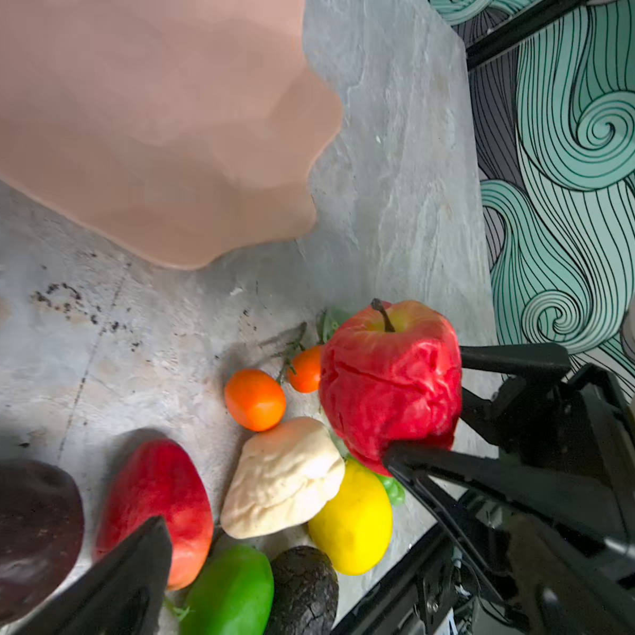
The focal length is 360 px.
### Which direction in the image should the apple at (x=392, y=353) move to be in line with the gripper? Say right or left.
left

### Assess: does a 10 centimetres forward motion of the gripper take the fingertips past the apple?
yes

